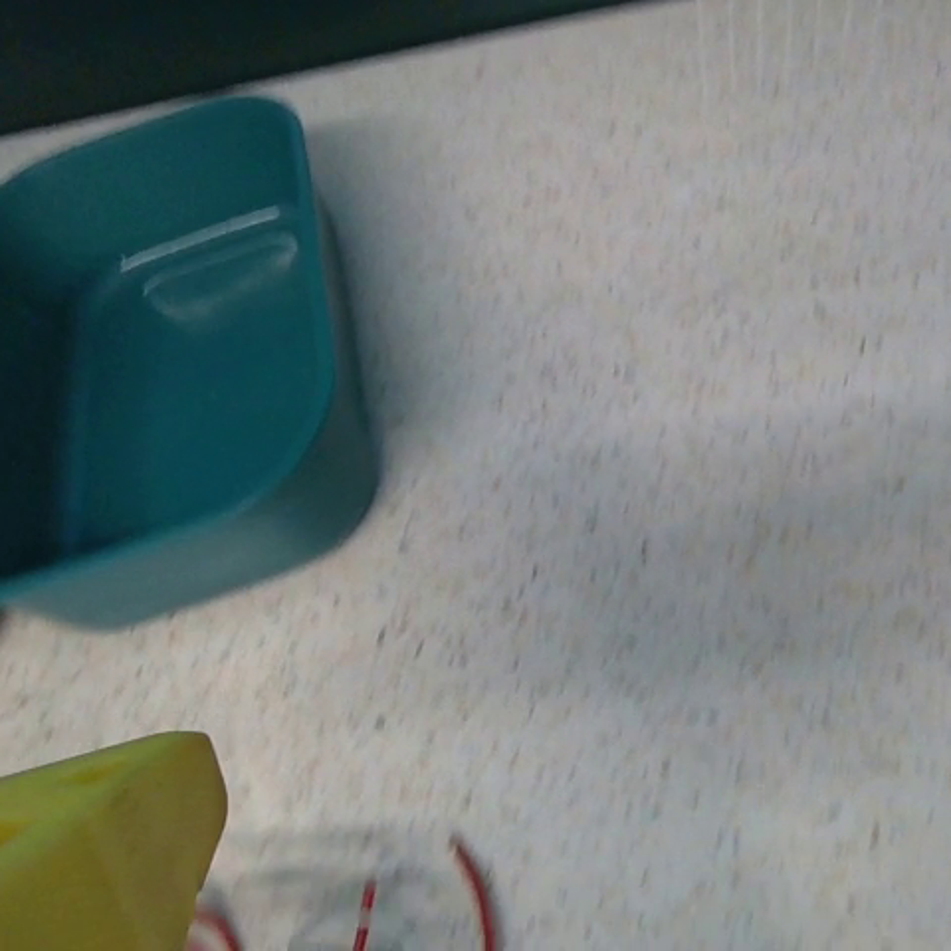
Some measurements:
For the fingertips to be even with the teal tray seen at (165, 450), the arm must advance 0.25 meters.
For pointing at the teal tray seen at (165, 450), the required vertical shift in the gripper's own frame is down.
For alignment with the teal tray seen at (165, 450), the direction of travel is left.
